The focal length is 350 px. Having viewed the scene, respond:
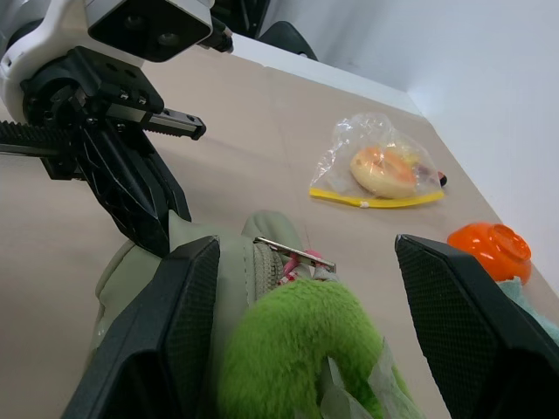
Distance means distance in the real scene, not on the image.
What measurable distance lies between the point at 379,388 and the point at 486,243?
424 millimetres

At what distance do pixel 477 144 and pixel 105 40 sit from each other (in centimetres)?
64.4

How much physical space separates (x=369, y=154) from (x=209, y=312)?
39.6 centimetres

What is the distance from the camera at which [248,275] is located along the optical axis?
109 mm

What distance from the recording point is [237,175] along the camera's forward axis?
1.259 feet

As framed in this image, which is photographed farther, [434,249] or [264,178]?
[264,178]

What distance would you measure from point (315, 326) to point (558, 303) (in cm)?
53.9

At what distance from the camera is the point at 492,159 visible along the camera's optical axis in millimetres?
584

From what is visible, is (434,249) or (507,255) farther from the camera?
(507,255)

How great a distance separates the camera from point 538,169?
20.18 inches

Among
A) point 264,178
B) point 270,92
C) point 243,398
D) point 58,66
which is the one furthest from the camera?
point 270,92

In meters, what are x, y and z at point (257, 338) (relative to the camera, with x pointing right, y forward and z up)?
(-0.004, 0.080, -0.030)

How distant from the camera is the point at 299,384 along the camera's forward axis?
77 mm

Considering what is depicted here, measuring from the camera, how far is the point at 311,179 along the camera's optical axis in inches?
17.12

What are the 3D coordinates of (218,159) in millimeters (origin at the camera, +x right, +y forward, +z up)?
(-64, 390, 59)

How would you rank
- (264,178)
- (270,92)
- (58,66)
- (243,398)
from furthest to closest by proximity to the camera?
1. (270,92)
2. (264,178)
3. (58,66)
4. (243,398)

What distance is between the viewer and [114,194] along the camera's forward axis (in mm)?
135

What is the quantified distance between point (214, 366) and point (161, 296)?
0.028 m

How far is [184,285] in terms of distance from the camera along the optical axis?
0.072m

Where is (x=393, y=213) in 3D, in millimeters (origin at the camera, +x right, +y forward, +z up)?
(156, 455, -3)

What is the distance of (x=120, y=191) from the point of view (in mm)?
132

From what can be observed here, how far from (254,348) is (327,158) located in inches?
14.17

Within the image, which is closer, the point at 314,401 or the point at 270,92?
the point at 314,401
